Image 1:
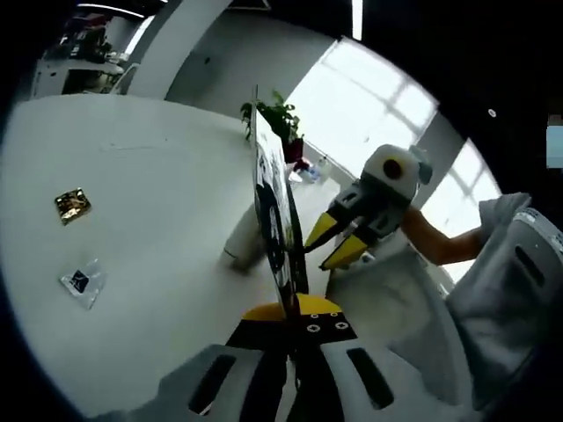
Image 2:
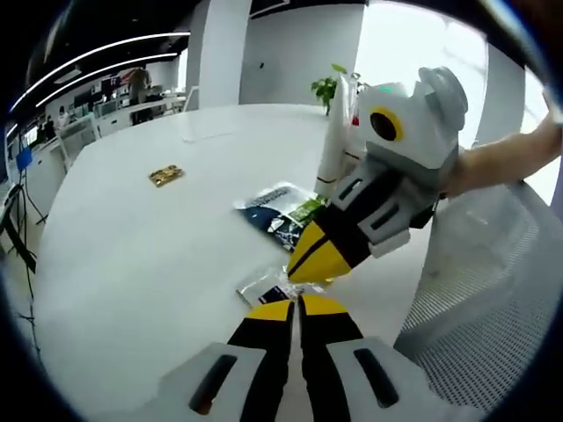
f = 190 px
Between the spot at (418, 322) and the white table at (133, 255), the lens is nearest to the spot at (418, 322).
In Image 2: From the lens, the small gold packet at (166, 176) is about 29cm away.
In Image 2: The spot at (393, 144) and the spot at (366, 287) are 15cm apart.
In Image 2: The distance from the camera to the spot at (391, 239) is 11cm.
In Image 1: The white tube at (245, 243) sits 25cm from the camera.
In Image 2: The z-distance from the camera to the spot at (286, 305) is 10cm.
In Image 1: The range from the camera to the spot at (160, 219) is 26cm.
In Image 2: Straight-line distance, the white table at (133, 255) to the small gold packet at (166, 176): 18cm.
